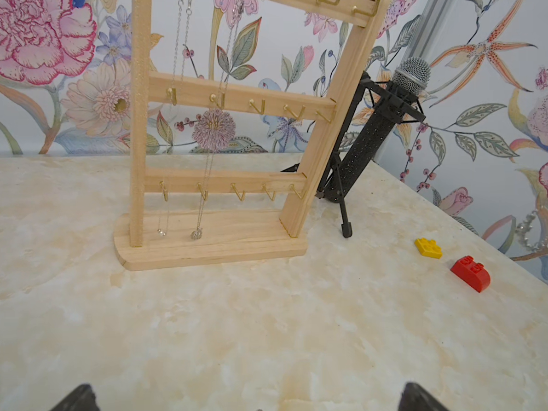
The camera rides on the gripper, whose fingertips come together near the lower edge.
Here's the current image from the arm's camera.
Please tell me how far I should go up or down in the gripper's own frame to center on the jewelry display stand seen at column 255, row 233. 10.7 centimetres down
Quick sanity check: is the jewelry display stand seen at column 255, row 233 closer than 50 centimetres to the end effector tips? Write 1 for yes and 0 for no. 1
